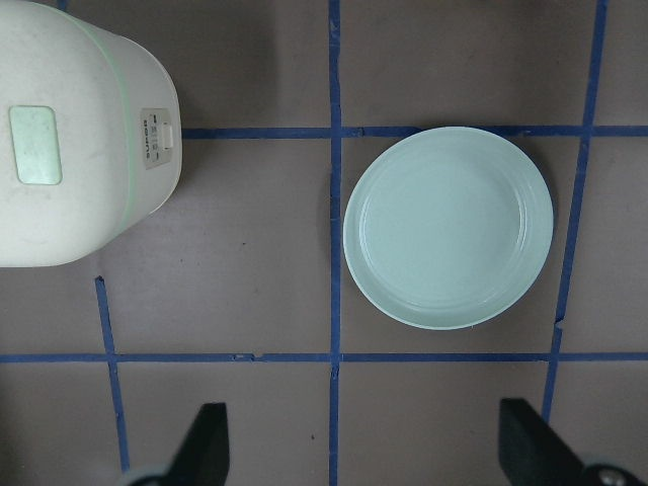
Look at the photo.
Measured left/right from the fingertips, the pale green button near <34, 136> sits 180 mm left.
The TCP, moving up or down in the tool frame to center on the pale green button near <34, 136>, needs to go 110 mm up.
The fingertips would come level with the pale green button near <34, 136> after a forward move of 120 mm.
